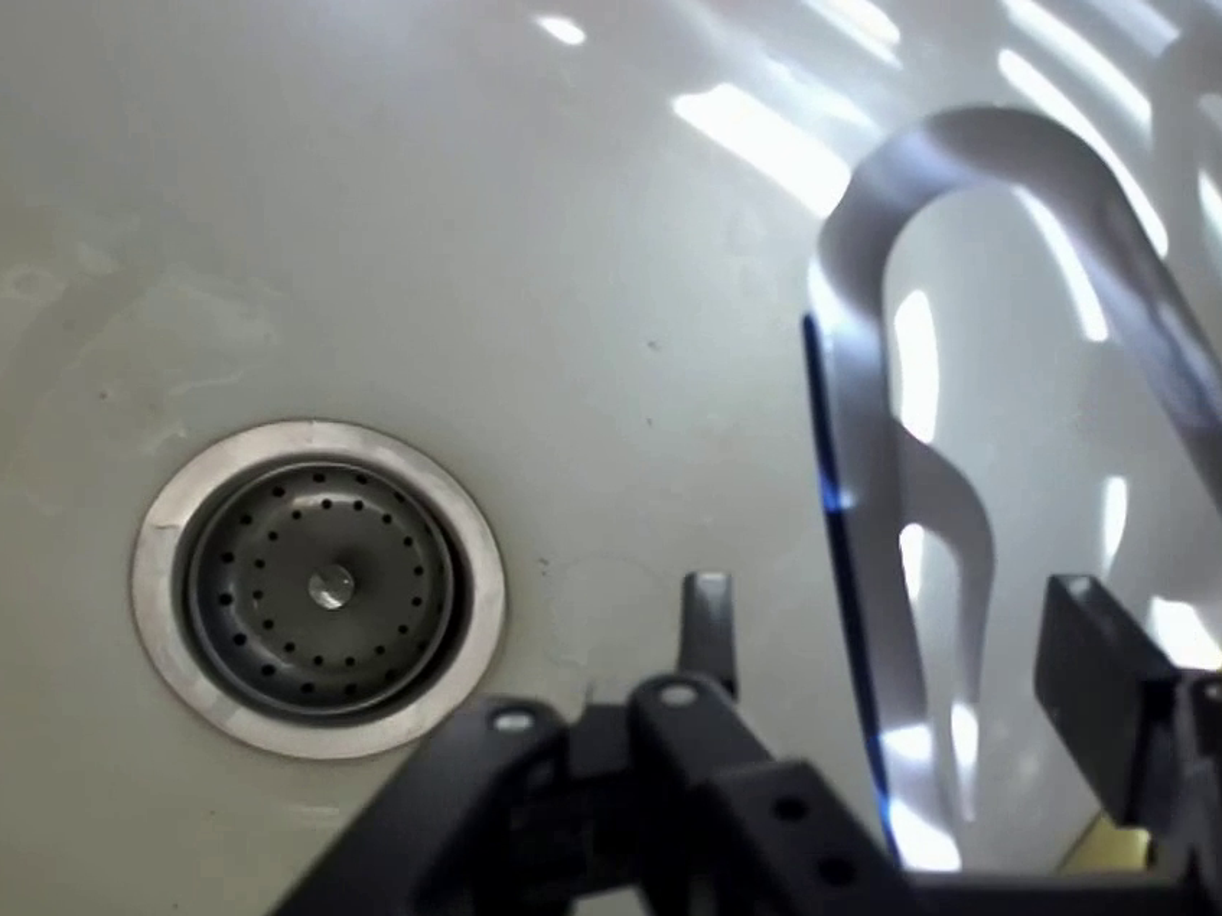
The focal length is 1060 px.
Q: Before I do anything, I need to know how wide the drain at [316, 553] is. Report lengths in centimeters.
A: 11.0 centimeters
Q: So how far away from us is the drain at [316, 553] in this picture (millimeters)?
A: 326 millimeters
